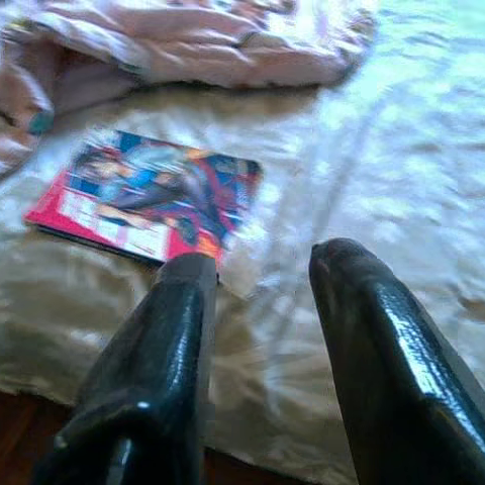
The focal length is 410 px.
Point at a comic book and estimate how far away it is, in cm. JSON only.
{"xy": [140, 197], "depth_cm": 42.8}
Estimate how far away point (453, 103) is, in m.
0.559
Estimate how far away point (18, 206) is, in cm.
43.4
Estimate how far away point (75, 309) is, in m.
0.384
